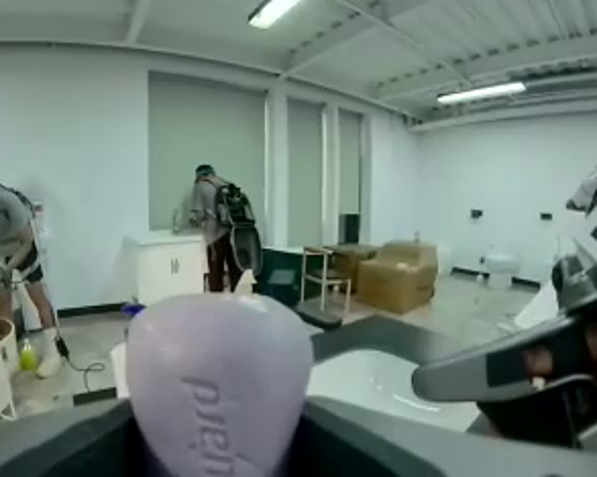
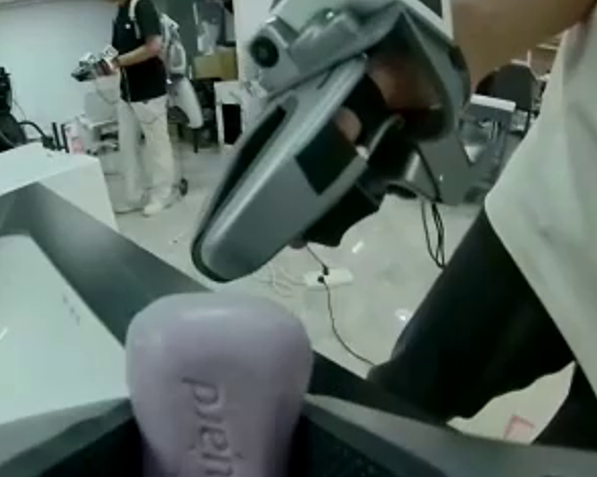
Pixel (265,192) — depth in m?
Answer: Roughly 0.11 metres.
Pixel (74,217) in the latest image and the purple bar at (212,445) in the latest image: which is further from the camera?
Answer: Pixel (74,217) in the latest image.
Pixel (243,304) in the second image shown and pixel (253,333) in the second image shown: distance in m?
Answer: Roughly 0.01 metres.
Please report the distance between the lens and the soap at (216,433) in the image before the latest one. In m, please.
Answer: Roughly 0.07 metres.
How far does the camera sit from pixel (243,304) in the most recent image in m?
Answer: Roughly 0.08 metres.
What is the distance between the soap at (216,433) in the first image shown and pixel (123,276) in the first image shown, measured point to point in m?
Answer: Roughly 2.97 metres.
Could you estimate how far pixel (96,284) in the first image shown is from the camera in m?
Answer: Roughly 2.38 metres.
